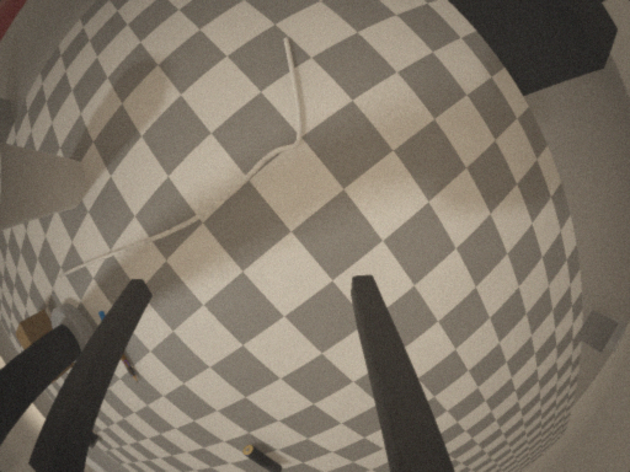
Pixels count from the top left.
foreground pick, the surface at [74, 232] vs the battery at [261, 459] = surface at [74, 232]
viewer distance to the surface at [434, 339] (cm) = 21
the surface at [506, 353] vs the surface at [151, 210] nearer camera = surface at [151, 210]
which nearer the surface at [211, 380] vs the cup at [54, 187] = cup at [54, 187]
the surface at [382, 157] depth (from camera) (cm) = 18
